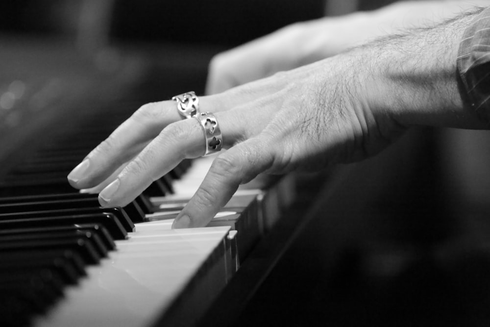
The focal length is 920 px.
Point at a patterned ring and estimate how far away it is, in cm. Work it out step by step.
Location: (210, 132)
Edges: (205, 112), (216, 152)
Size in the image = sqrt((216 - 205)**2 + (152 - 112)**2) = 41 px
True size ~ 2.1 cm
Depth = focal length * true size / size in the image = 920 * 2.1 / 41 = 47.1 cm
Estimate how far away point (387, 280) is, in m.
0.562
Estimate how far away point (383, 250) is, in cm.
59.9
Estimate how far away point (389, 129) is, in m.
0.490
